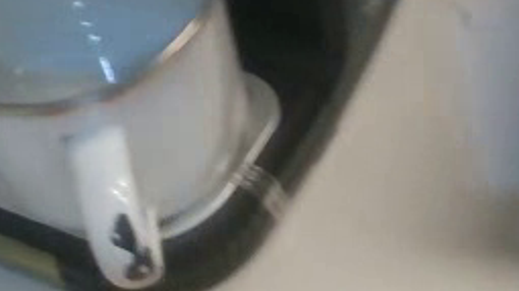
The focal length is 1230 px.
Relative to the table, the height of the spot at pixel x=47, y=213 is 4 centimetres.
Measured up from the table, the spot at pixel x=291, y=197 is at 0 centimetres.
